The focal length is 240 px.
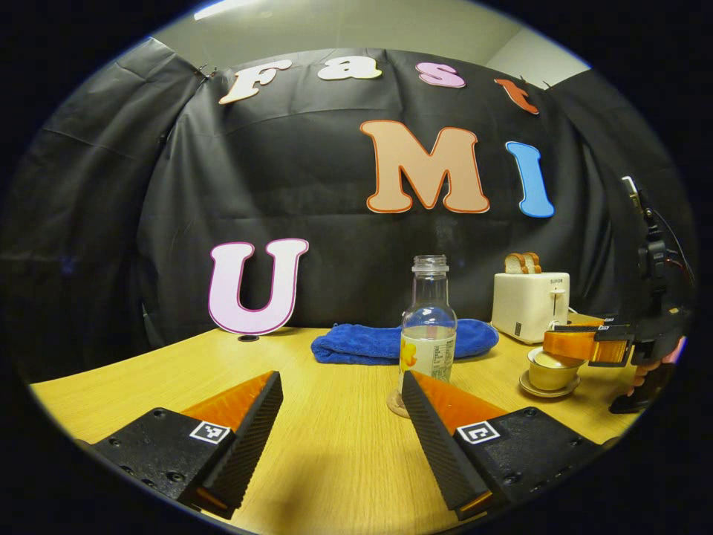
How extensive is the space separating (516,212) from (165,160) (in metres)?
1.19

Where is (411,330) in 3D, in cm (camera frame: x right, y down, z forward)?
(5.7, 7.3, 23.2)

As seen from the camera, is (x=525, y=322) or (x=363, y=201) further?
(x=363, y=201)

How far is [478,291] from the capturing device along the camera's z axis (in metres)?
0.62

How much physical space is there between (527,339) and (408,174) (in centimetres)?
54.7

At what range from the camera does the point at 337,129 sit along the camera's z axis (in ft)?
1.97

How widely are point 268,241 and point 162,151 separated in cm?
63.5

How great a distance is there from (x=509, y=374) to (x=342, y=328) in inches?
14.60

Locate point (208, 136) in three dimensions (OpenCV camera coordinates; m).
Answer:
(-0.504, -0.524, 0.585)

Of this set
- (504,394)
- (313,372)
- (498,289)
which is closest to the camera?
(504,394)

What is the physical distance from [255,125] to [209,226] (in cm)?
40.0

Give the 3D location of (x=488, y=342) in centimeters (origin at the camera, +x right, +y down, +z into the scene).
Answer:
(23.4, 14.8, 35.3)

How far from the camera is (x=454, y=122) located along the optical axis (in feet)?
1.96

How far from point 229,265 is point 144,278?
34.9 centimetres

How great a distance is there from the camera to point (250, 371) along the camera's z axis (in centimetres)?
32.6

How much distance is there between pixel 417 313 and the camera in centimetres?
23.7

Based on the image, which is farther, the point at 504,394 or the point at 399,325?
the point at 399,325

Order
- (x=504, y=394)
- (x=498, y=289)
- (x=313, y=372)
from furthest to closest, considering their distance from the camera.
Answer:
(x=498, y=289) > (x=313, y=372) > (x=504, y=394)

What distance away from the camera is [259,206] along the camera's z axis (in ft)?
1.99

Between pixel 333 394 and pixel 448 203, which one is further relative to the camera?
pixel 448 203

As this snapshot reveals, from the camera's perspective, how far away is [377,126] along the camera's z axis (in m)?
0.59

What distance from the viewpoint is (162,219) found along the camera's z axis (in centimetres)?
56.1

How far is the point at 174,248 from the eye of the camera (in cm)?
56.9
